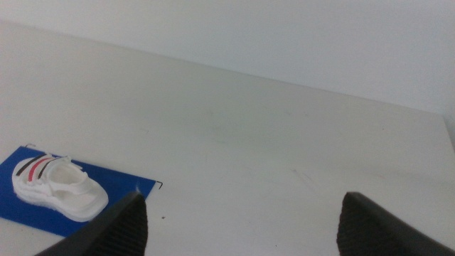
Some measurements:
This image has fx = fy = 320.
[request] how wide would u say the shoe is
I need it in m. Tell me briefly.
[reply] Something like 0.057 m.
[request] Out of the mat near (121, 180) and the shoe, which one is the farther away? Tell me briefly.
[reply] The mat, I'd say.
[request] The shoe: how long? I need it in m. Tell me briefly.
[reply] It comes to about 0.118 m.
